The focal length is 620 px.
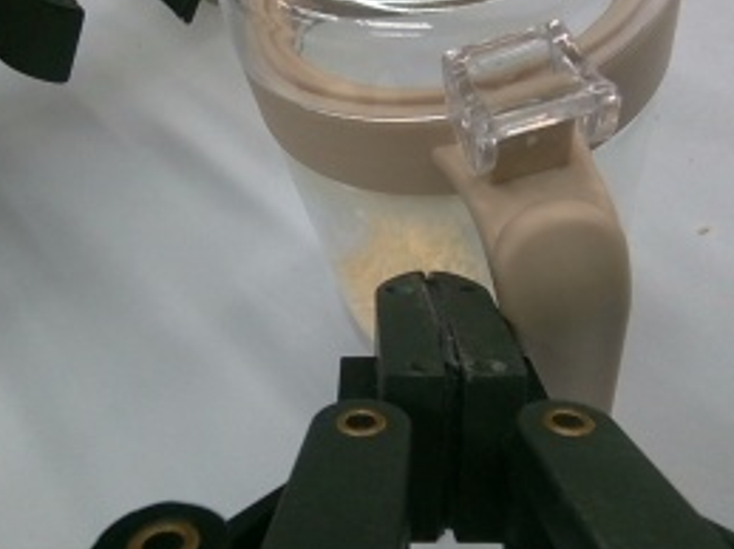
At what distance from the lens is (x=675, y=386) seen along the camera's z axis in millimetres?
151

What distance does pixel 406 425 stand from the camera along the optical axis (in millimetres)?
69

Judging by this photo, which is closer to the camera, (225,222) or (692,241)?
(692,241)

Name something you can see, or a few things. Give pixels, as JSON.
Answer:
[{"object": "clear latch", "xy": [531, 83]}, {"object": "jar", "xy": [446, 94]}]

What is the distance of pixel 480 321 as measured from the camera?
8.6 cm

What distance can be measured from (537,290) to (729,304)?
10.7 centimetres

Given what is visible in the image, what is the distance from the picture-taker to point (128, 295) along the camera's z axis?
0.212 m

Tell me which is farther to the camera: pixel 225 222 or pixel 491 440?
pixel 225 222

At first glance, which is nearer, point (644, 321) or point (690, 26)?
point (644, 321)

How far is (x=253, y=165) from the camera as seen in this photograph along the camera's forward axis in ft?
0.772

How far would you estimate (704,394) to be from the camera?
0.148 meters

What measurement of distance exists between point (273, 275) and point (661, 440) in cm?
12.3

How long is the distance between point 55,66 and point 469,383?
12.4cm

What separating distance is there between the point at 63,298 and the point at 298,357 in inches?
3.76

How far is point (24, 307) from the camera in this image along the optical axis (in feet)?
0.724

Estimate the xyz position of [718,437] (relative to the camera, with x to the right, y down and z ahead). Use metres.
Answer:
(0.083, 0.038, 0.142)

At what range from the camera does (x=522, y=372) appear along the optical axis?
2.91 inches

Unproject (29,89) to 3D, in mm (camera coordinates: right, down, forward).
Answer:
(-164, -90, 304)
